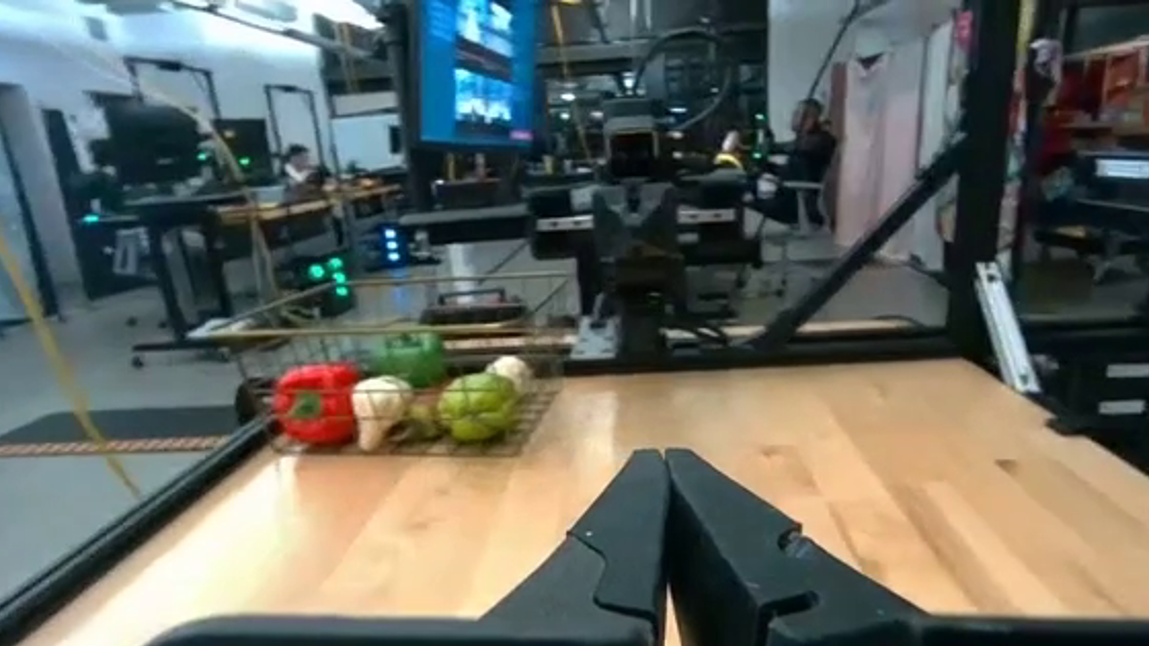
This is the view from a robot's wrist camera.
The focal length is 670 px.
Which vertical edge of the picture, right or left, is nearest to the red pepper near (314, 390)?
left
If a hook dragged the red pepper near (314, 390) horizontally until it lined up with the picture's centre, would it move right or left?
right
